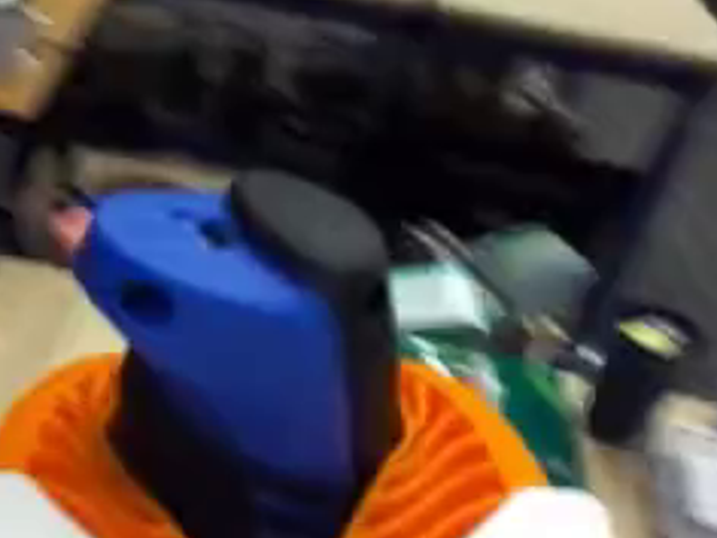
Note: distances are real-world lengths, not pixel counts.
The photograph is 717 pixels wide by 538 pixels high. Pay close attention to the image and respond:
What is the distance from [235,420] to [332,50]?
3196 mm

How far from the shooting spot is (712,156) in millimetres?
3866

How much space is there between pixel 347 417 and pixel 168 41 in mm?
3025

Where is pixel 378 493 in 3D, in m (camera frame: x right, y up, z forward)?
(0.003, -0.032, 0.160)

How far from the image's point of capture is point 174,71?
9.533 ft

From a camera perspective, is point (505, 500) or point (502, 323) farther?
point (502, 323)

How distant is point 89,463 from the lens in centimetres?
16.1

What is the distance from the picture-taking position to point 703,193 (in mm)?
3599

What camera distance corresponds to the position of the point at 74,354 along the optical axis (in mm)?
850

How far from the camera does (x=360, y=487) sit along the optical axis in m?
0.164

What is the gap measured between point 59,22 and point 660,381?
115.8cm

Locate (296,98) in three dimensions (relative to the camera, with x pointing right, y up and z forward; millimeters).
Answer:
(-169, 448, 2955)

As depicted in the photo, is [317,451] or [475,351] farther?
[475,351]

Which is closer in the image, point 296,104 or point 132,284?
point 132,284

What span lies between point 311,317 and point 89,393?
1.72 inches

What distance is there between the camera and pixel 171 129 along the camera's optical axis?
8.697ft

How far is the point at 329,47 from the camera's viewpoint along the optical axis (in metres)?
3.304

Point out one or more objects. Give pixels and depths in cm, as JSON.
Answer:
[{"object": "blue screwdriver", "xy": [247, 326], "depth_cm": 14.9}]
